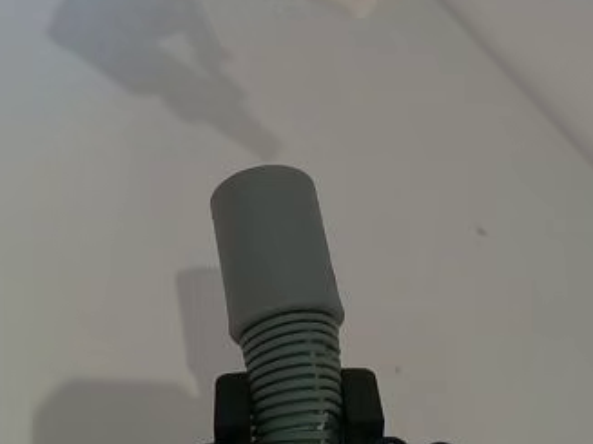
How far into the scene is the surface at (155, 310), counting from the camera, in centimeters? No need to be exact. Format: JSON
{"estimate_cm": 29}

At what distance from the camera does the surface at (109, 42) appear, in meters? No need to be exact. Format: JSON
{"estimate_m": 0.37}

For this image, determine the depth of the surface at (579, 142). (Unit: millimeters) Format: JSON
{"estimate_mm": 526}

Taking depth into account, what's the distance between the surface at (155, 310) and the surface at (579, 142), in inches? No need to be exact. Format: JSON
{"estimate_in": 14}

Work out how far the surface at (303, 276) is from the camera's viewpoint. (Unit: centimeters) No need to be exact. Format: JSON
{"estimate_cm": 16}

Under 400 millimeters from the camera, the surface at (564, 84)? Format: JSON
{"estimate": false}

